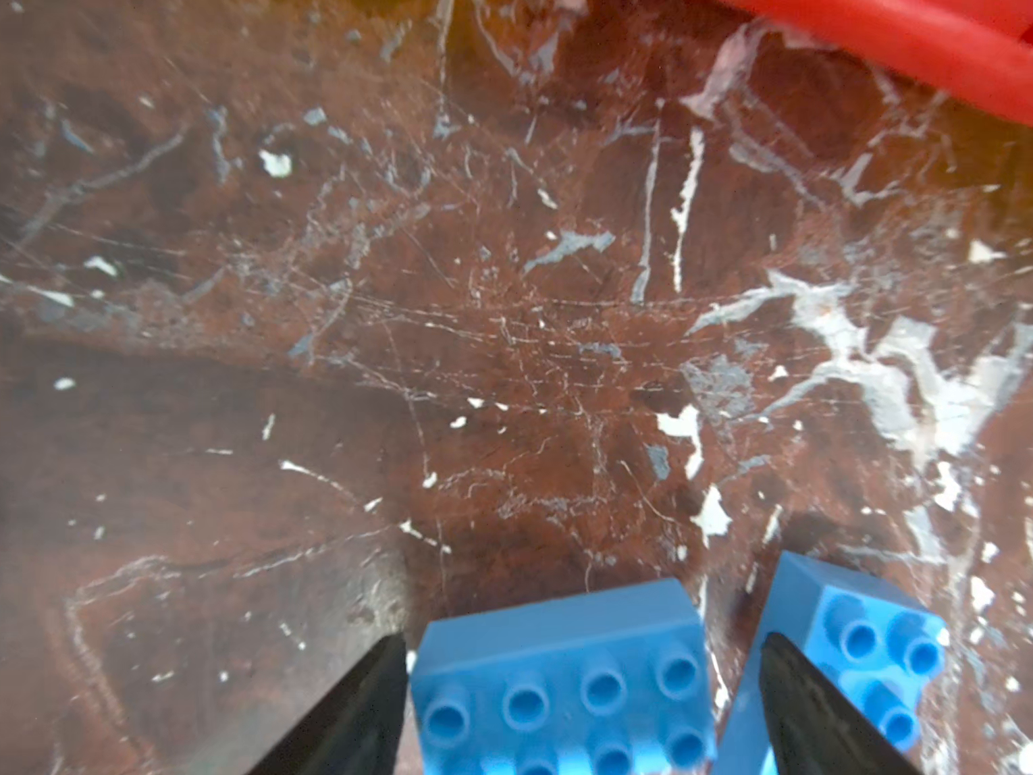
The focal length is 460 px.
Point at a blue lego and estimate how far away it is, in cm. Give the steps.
Pixel: (564, 690)
Opposite edges: (418, 726), (707, 673)
Apparent span = sqrt((707 - 418)**2 + (726 - 673)**2) = 294 px
Actual span ~ 6.0 cm
Depth = focal length * actual span / apparent span = 460 * 6.0 / 294 = 9.4 cm
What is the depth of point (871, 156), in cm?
11.2
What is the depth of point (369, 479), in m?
0.108
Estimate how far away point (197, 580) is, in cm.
10.6
